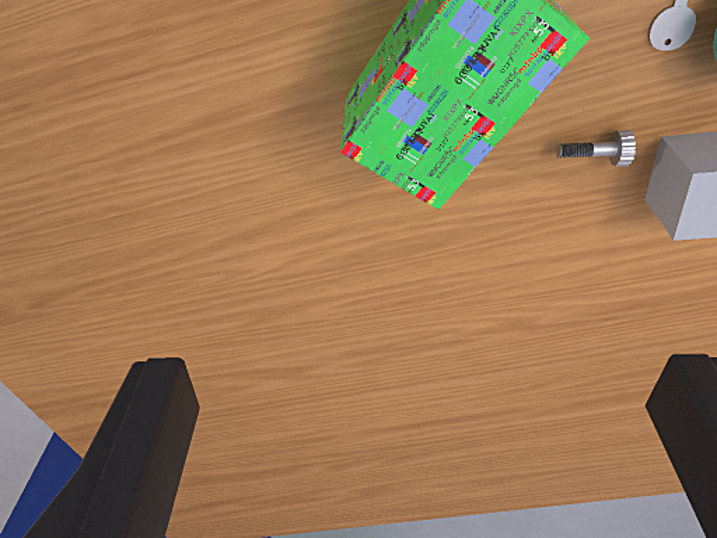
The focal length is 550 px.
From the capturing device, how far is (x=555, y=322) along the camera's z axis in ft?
1.636

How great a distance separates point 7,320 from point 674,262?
1.942ft

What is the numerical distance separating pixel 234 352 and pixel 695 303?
419 mm

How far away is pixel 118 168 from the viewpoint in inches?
16.18

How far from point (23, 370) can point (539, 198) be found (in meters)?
0.524

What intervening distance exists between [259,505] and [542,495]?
14.22 inches

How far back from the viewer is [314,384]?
564 mm

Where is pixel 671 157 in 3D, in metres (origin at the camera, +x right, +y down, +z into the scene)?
(0.209, -0.074, 0.369)

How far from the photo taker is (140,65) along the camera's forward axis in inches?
14.23

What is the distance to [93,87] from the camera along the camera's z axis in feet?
1.220

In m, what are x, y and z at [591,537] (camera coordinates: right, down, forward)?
(0.905, 1.041, 2.147)

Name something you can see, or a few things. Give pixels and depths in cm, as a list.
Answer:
- key (672, 25): 33.4 cm
- bolt (614, 147): 37.1 cm
- cube (685, 185): 35.3 cm
- box (453, 87): 28.2 cm

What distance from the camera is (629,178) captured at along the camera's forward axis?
0.404m

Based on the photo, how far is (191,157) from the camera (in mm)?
403

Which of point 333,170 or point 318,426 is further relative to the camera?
point 318,426

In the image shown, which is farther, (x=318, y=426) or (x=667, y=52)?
(x=318, y=426)

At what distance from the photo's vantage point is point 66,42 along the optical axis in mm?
354
